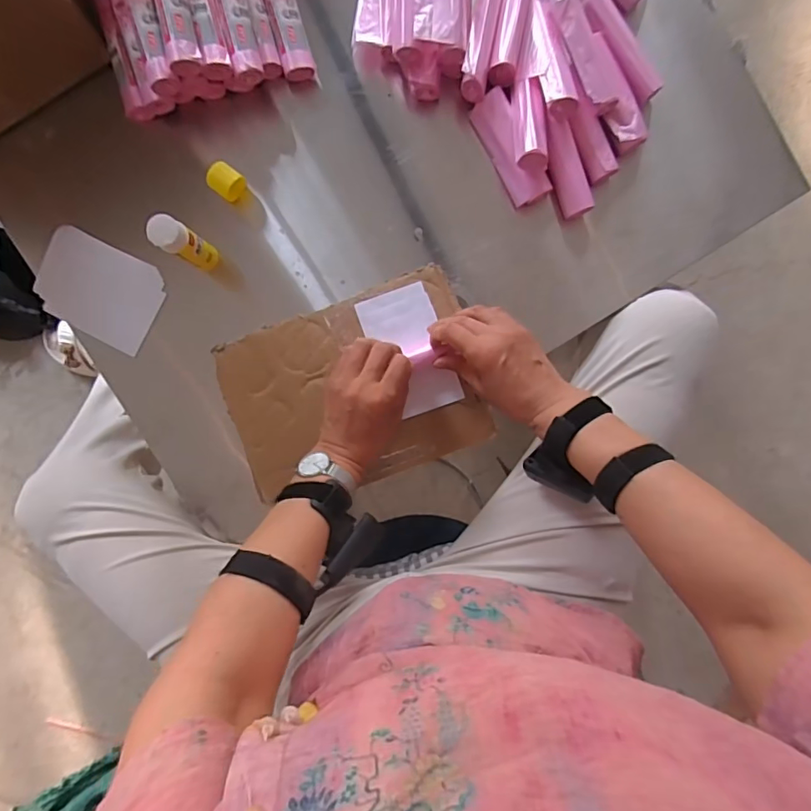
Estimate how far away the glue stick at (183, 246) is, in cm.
51.2
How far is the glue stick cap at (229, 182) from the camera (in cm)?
54.0
